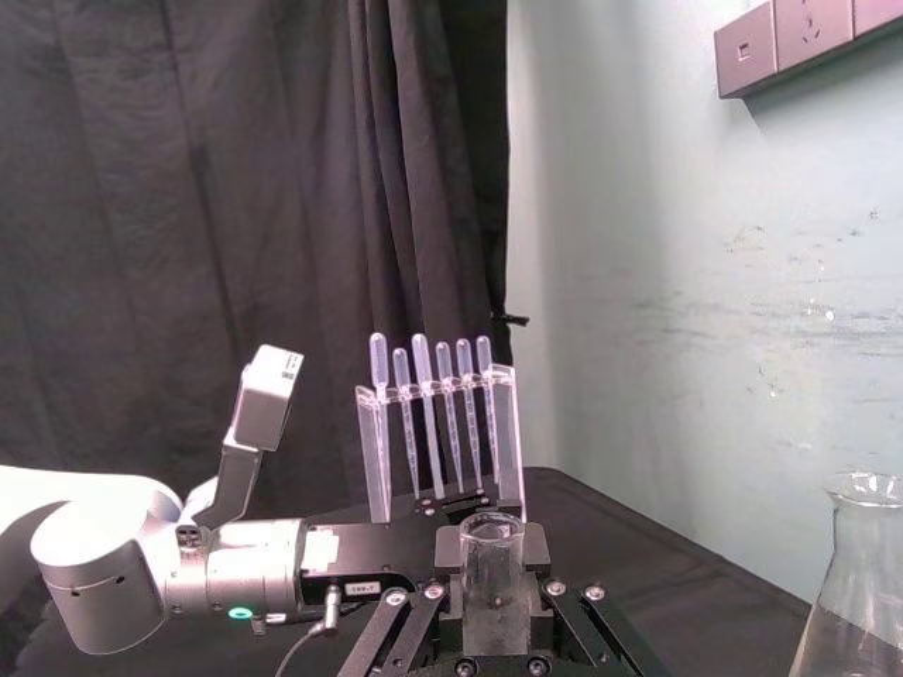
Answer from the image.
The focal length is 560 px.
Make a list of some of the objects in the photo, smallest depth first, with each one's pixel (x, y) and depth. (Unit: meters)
- glass conical flask: [854, 628]; 0.313 m
- clear plastic pipette: [378, 349]; 0.527 m
- clear plastic pipette: [400, 357]; 0.551 m
- clear plastic pipette: [484, 357]; 0.593 m
- clear pipette rack: [497, 382]; 0.594 m
- black curtain: [188, 186]; 1.101 m

